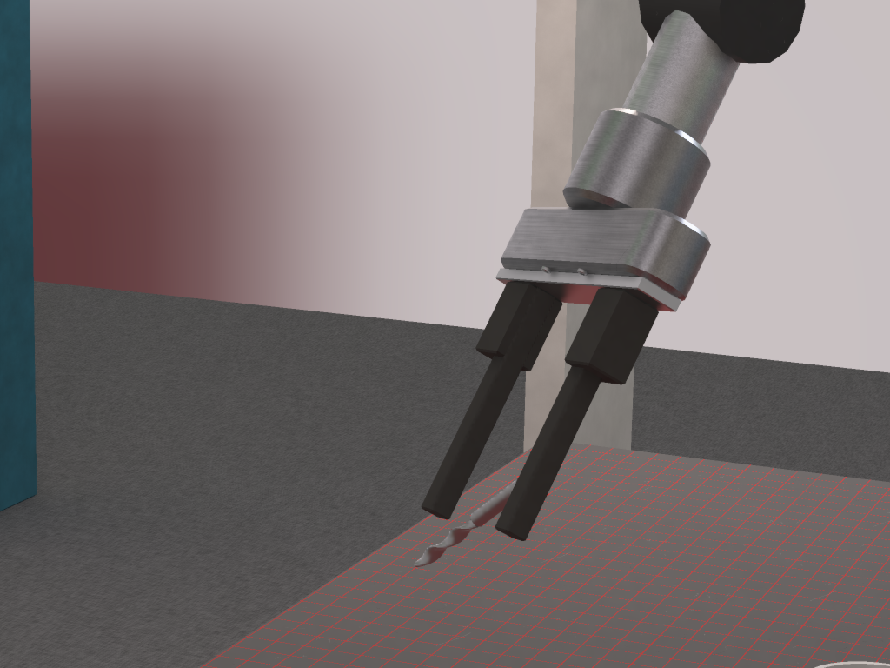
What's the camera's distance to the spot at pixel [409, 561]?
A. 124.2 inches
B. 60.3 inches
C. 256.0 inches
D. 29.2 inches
B
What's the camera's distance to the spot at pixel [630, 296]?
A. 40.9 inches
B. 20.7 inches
A
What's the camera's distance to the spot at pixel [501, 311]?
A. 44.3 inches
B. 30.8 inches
A
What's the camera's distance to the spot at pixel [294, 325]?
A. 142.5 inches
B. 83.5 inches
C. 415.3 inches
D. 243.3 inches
D
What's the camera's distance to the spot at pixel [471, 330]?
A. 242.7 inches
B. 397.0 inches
A
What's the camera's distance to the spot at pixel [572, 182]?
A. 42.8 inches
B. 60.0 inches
A
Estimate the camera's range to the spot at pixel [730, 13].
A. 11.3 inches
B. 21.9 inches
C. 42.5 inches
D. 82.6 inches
C
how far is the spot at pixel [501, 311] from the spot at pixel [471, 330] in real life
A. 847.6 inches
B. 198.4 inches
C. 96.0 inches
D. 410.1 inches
B
